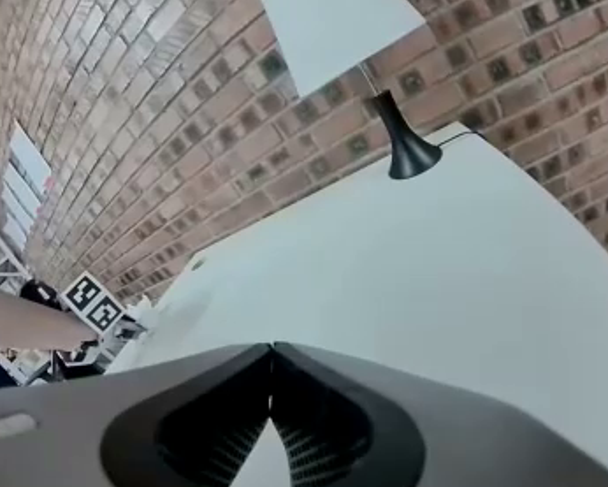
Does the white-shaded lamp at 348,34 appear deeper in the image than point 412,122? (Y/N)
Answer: N
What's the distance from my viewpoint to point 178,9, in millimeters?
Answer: 411 mm
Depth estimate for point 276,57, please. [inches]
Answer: 18.1 in
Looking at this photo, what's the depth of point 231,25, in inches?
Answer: 16.8 in
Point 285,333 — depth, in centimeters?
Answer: 30.8 cm
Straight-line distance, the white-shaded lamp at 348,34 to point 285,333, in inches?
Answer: 14.3 in
